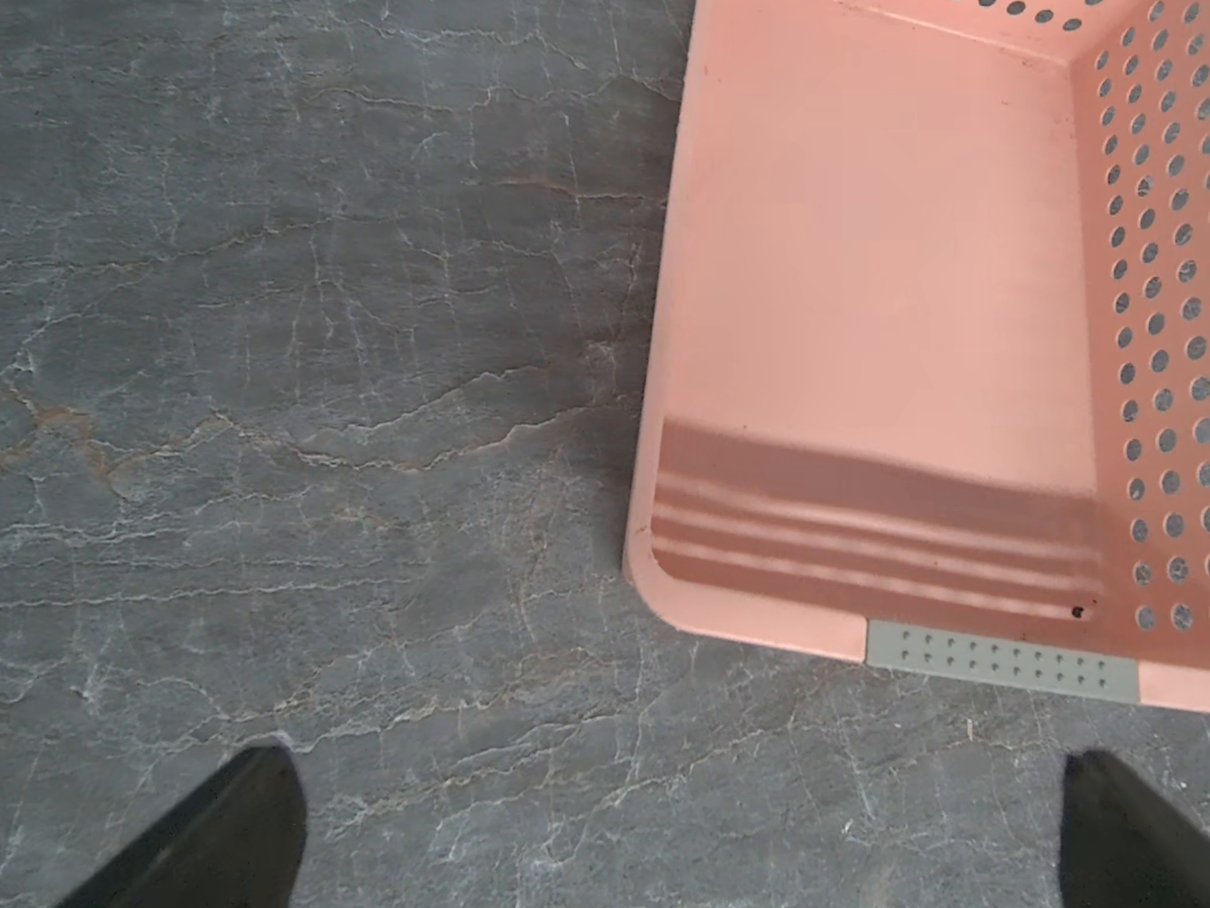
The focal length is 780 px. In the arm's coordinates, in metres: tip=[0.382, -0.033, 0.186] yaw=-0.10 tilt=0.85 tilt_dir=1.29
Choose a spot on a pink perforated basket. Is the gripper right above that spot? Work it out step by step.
Pink perforated basket: at (970, 454)
Spot straight below the gripper: (558, 721)
Gap right in the image ≈ 0.161 m
Gap up in the image ≈ 0.091 m
Image right, in the arm's axes = (cos(yaw), sin(yaw)) = (cos(-0.10), sin(-0.10)) = (0.995, -0.100)
Image up, in the arm's axes = (-sin(yaw), cos(yaw)) = (0.100, 0.995)
Move = gap right × image right + gap up × image up = 0.161 × (0.995, -0.100) + 0.091 × (0.100, 0.995) = (0.169, 0.074) m
Goal = tip + move = (0.382, -0.033) + (0.169, 0.074) = (0.551, 0.041) m
Distance to move = √(0.169² + 0.074²) = 0.184 m
Lined up (within 0.02 m)? 0.184 ≥ 0.02, so no
